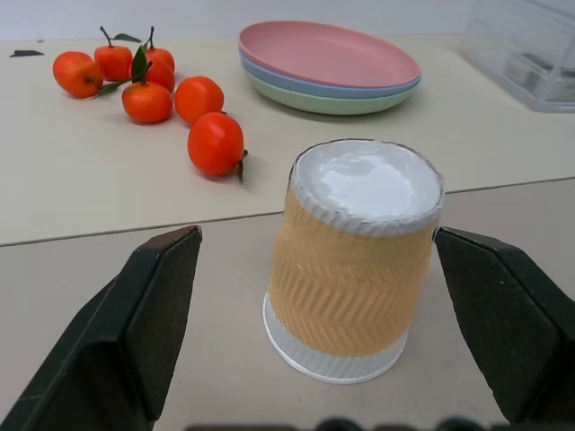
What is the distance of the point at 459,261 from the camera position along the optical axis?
0.293ft

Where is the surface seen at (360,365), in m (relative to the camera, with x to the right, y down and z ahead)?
(0.031, 0.063, 0.151)

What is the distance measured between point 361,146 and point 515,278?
8.2 centimetres

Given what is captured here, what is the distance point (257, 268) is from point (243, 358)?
0.170 feet

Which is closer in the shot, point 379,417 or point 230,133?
point 379,417

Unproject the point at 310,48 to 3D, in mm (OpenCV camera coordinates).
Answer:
(26, -203, 421)

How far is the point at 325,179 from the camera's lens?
0.124 metres

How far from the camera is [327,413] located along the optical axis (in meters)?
0.145

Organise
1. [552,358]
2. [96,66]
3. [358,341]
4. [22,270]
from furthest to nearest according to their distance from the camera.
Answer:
[96,66] → [22,270] → [358,341] → [552,358]

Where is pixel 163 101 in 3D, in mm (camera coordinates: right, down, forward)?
(-107, -100, 305)

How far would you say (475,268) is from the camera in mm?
82

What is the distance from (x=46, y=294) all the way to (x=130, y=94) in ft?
0.613

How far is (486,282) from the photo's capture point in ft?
0.253

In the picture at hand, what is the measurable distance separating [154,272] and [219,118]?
0.628 ft

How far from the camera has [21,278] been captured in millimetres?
186

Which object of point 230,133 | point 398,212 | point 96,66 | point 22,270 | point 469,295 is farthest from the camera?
point 96,66

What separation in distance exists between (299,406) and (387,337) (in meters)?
0.047

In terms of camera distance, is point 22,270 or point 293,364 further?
point 22,270

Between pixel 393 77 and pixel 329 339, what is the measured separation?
0.335m

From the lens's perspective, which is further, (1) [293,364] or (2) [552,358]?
(1) [293,364]

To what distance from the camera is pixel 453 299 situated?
94 mm

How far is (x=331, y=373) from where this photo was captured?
0.153m

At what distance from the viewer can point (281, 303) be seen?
0.148 meters
